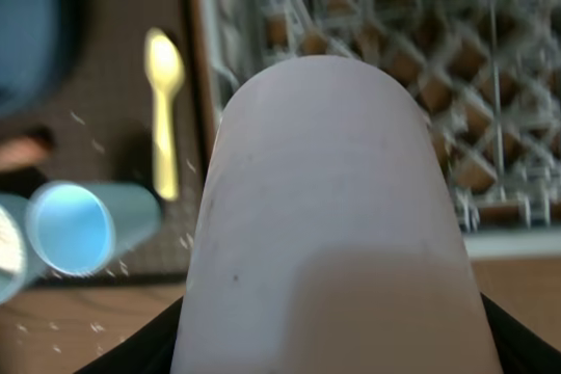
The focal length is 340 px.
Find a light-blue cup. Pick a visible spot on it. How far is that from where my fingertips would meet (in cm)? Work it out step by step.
Where the fingertips would meet: at (323, 309), depth ≈ 9.5 cm
Light-blue cup: at (90, 219), depth ≈ 31.0 cm
Ahead = object depth − fingertip depth = 31.0 − 9.5 = 21.5 cm
Right of the fingertips ≈ -21.6 cm
Down from the fingertips ≈ -0.3 cm
Straight-line distance = √(ahead² + right² + down²) = √(21.5² + (-21.6)² + (-0.3)²) = 30.5 cm
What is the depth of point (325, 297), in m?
0.06
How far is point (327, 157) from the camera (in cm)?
7.6
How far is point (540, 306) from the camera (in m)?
0.31
